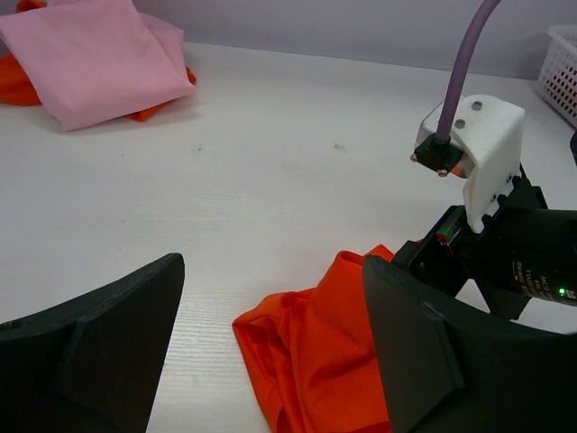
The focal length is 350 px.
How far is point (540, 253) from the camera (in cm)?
19.8
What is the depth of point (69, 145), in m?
0.442
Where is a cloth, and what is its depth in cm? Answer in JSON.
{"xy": [305, 342], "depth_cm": 28.7}
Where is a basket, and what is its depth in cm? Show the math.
Position in the image: (557, 77)
Edge pixels: (556, 26), (556, 109)
Span in pixels = 109 − 26 = 83 px
Physical span ≈ 14.0 cm
Depth = focal length × physical span / span in pixels = 350 × 14.0 / 83 = 59.0 cm
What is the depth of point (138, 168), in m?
0.432
